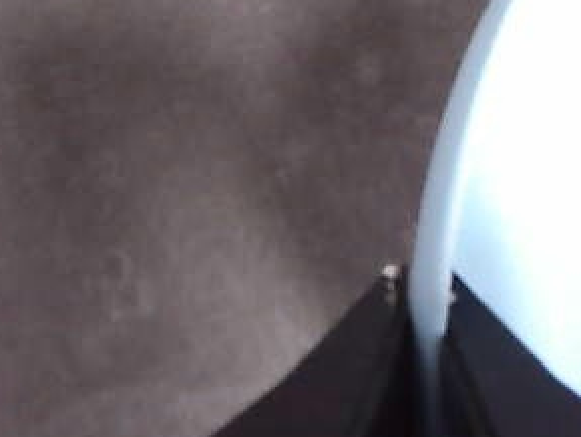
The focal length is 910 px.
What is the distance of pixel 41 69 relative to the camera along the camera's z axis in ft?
1.021

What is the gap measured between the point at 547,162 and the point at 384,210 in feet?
0.496

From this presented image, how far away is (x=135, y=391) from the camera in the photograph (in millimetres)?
289

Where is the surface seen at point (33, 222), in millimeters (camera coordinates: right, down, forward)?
(-78, 0, 299)

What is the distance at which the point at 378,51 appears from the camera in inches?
12.60

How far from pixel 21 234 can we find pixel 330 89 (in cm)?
10.8

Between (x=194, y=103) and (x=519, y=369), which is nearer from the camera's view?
(x=519, y=369)

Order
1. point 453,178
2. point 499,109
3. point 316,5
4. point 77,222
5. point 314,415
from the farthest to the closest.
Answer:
point 316,5 > point 77,222 > point 499,109 > point 453,178 > point 314,415

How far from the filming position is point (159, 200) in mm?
303

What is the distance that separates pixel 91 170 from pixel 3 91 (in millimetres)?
39

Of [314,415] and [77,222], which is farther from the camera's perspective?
[77,222]

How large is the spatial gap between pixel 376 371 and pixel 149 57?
23.2 centimetres

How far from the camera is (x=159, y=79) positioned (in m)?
0.313

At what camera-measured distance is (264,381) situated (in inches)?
11.44

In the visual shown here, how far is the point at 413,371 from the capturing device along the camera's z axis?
0.398 ft

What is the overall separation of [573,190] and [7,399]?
0.627 ft

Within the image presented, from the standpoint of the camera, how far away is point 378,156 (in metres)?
0.309

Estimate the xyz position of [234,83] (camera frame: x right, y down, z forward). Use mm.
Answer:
(-19, -46, 314)

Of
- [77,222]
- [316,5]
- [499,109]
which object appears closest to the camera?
[499,109]

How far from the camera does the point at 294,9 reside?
322mm

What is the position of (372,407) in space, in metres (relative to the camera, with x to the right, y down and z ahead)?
(0.009, 0.019, 0.096)

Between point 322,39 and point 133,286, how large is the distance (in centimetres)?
10.5

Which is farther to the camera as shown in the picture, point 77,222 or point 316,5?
point 316,5
